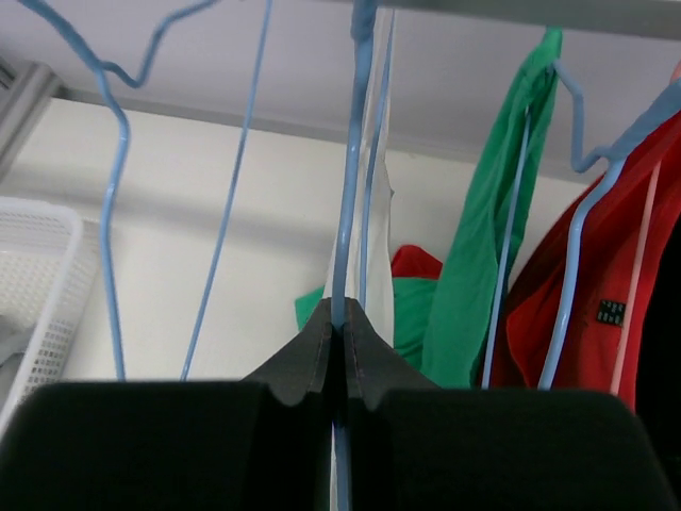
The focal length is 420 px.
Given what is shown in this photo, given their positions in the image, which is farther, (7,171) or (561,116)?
(7,171)

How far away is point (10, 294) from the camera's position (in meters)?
0.596

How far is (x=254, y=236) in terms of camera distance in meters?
0.609

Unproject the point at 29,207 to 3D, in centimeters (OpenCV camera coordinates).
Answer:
(-40.5, -7.0, 53.2)

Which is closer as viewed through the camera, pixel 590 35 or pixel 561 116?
pixel 590 35

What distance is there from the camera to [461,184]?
61.8cm

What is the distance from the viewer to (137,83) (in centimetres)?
65.4

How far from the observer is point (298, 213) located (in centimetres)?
61.8

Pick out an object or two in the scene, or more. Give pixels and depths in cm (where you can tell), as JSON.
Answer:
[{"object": "red garment", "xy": [605, 266], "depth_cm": 29.7}, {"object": "small black label", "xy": [610, 311], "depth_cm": 27.2}, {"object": "light blue hanger", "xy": [353, 160]}]

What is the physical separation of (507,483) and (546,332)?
1.324ft

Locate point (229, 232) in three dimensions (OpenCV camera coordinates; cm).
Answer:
(-16.6, -4.2, 61.5)

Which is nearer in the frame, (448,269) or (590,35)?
(448,269)

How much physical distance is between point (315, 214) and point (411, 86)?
22.1 cm

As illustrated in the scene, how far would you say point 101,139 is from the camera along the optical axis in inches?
27.23

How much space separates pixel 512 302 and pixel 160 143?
0.593 meters

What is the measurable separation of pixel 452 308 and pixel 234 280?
13.46 inches

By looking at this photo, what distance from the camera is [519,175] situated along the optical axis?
0.291 metres

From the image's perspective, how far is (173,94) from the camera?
691mm
